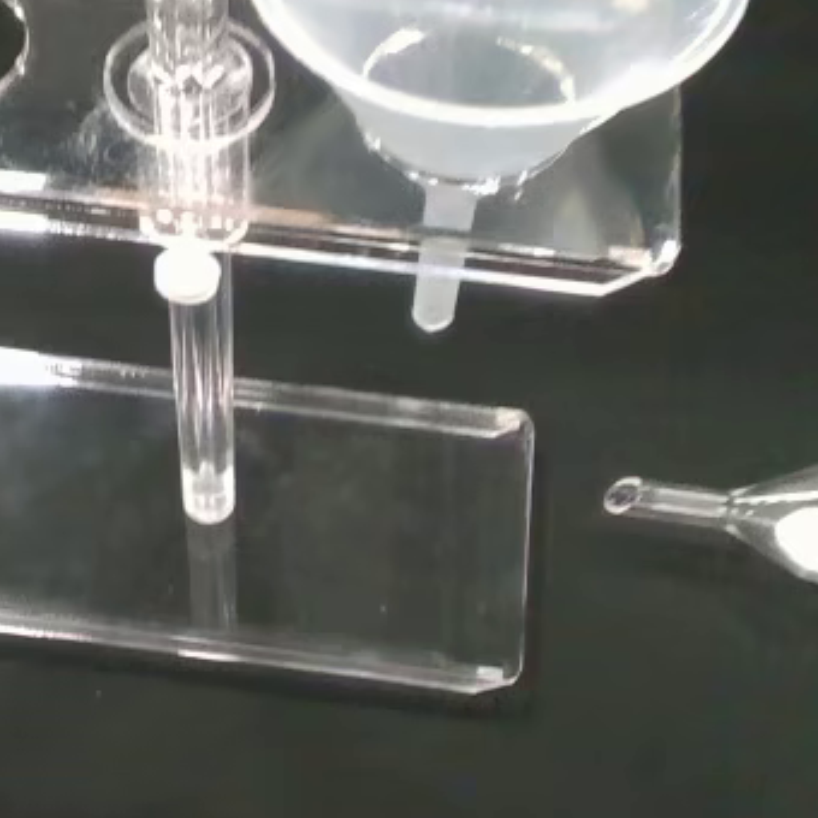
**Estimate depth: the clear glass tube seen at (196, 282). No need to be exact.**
In camera coordinates, the clear glass tube seen at (196, 282) has a depth of 317 mm.

